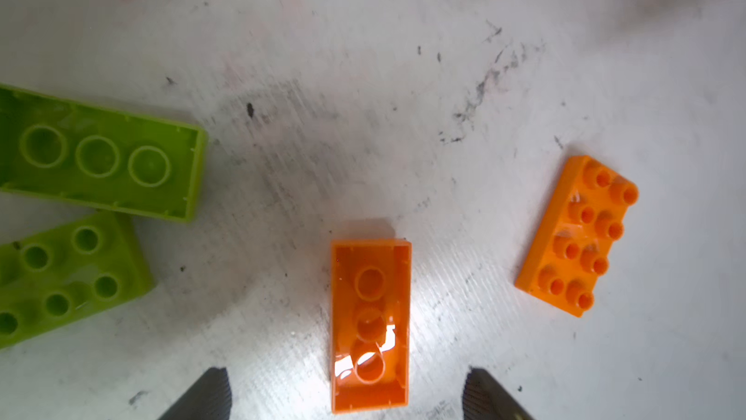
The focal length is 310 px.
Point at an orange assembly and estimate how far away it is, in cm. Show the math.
Position in the image: (581, 226)
Opposite edges: (550, 303), (607, 168)
Apparent size = √((607 - 550)² + (303 - 168)²) = 147 px
Actual size ≈ 6.1 cm
Distance from the camera = focal length × actual size / apparent size = 310 × 6.1 / 147 = 12.9 cm
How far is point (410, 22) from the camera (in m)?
0.126
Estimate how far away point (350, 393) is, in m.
0.127
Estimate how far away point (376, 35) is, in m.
0.125
